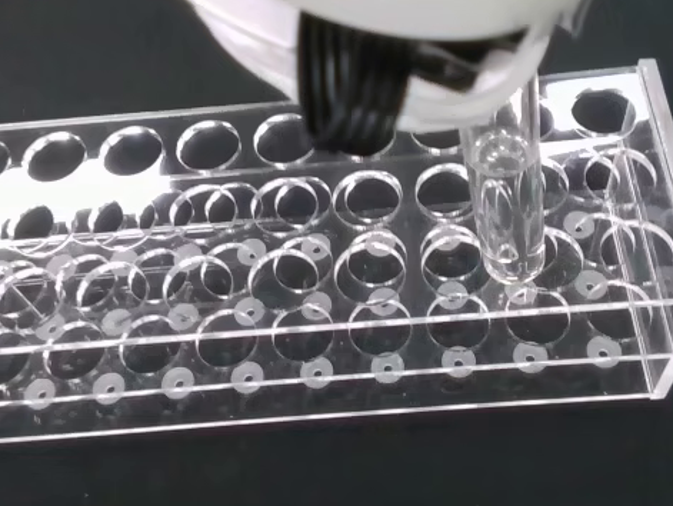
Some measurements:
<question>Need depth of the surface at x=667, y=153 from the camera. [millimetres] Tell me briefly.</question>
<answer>About 239 millimetres.</answer>
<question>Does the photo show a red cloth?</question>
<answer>No.</answer>
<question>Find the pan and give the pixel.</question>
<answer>This photo doesn't show any pan.</answer>
